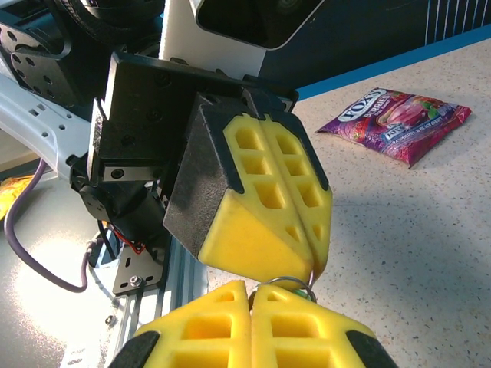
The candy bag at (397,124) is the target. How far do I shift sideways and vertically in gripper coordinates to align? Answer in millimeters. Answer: right by 200 mm and down by 30 mm
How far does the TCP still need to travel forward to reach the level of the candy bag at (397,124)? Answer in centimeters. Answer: 33.0 cm
